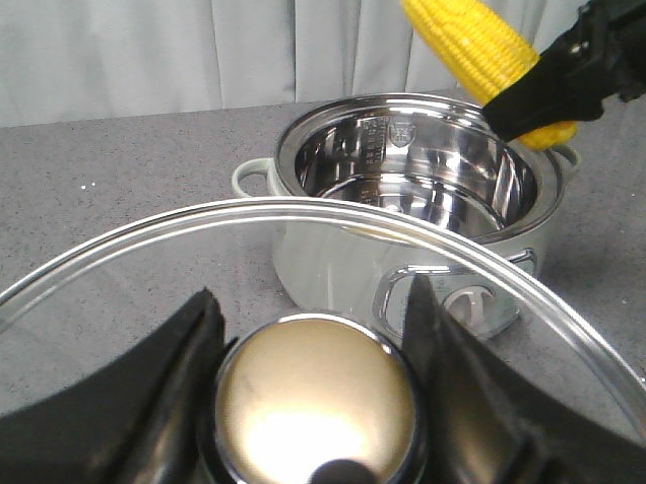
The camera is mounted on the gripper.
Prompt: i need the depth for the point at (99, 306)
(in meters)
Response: about 0.457 meters

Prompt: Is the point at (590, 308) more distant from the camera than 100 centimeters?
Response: no

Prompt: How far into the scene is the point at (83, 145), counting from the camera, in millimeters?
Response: about 673 millimeters

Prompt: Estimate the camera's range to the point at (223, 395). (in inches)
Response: about 3.7 inches

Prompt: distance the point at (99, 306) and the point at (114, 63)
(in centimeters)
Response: about 39.2 centimeters

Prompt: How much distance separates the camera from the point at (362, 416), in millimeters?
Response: about 92 millimeters

